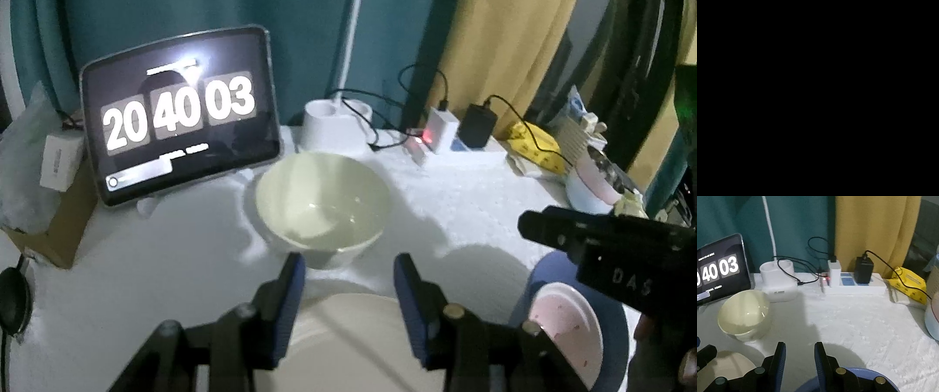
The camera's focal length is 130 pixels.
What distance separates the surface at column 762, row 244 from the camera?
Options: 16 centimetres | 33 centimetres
33 centimetres
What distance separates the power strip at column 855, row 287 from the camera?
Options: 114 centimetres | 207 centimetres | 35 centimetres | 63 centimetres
35 centimetres
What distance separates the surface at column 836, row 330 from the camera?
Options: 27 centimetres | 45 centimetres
27 centimetres
